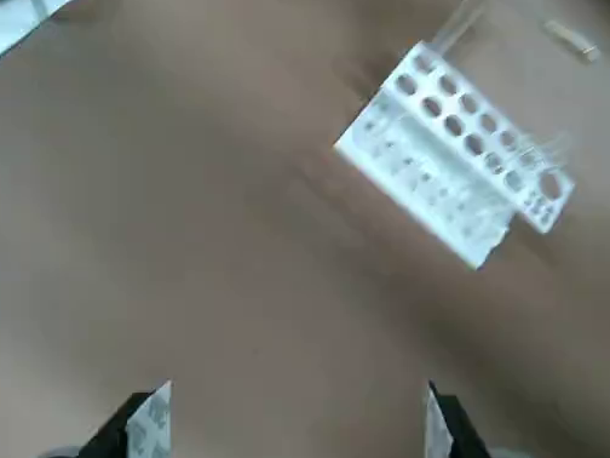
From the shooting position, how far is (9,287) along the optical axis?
1.354ft

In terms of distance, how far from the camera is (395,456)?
0.46 metres

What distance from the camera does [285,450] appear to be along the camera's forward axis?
1.436 feet

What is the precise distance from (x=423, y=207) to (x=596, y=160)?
289 mm

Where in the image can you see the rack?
(455,171)

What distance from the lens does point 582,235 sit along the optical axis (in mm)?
594

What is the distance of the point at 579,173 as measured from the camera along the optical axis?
0.62 metres

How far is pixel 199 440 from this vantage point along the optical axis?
1.381 ft

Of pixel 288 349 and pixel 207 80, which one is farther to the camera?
pixel 207 80

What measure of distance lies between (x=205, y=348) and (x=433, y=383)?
24.2 centimetres

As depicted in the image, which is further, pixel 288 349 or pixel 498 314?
pixel 498 314

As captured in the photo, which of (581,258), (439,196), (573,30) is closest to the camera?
(439,196)

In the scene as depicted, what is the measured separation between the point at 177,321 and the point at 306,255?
14.4cm

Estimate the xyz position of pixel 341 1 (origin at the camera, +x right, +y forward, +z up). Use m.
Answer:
(0.045, 0.577, 0.275)

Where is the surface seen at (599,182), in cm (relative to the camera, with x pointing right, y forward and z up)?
(40.1, 62.3, 6.4)

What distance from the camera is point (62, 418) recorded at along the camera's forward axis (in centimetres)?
39.8

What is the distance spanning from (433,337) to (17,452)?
402mm

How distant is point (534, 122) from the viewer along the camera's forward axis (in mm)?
616
